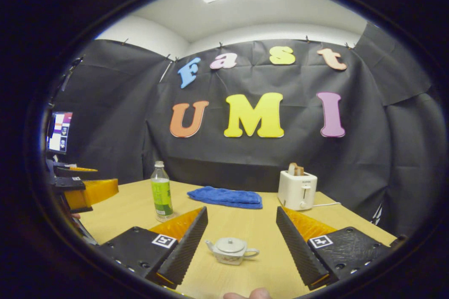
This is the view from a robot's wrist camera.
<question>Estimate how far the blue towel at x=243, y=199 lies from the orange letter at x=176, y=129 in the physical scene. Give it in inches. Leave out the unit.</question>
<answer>29</answer>
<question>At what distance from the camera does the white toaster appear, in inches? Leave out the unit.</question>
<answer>19</answer>
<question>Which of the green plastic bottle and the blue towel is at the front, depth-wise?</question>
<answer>green plastic bottle</answer>
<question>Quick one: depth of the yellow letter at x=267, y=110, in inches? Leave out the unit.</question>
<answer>30</answer>
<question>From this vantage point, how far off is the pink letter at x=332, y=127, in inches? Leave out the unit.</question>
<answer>25</answer>
